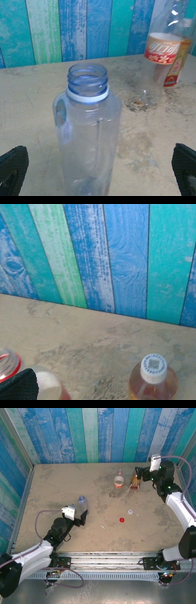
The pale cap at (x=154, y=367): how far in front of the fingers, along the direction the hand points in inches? ~3.4 in
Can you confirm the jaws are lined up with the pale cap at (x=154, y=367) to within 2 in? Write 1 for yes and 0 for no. 0
